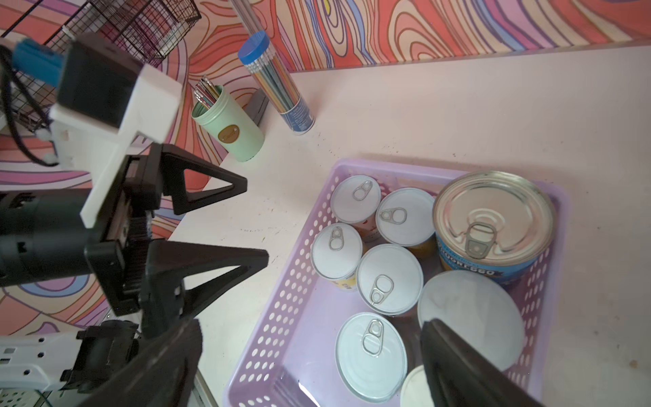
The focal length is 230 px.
Prompt: Is the white-lidded can at x=369, y=348 leftward or rightward of the gripper?
Response: right

Prompt: What's the distance from the claw tips to the blue-labelled tin at x=493, y=215? Roughly is fine.
Response: 20 cm

Prompt: depth of the white-lidded can at x=369, y=348
Roughly is fine.
Response: 24 cm

